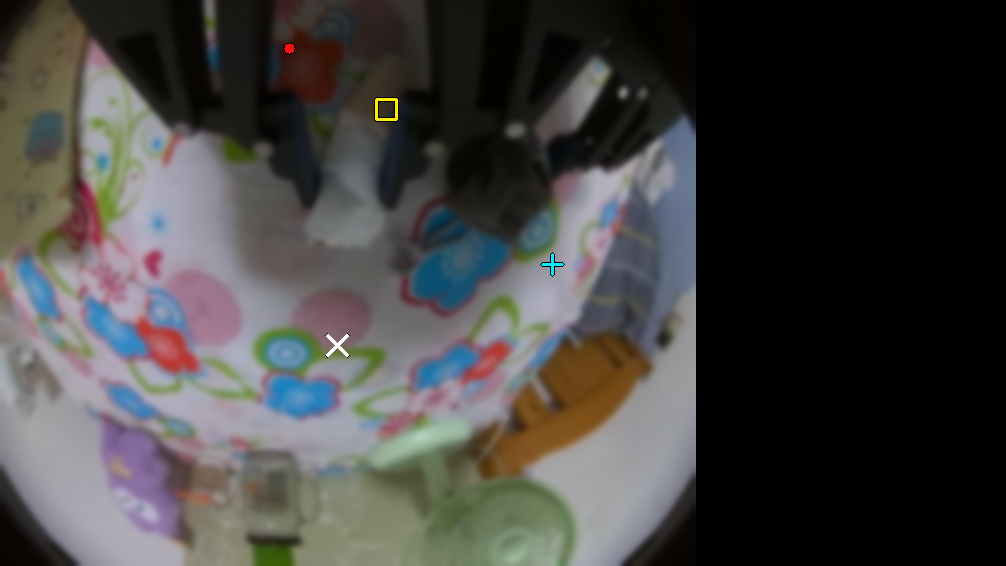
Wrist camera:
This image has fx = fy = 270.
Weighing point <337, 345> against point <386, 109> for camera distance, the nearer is point <386, 109>.
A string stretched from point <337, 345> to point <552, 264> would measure 191 mm.
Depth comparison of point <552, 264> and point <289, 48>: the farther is point <552, 264>.
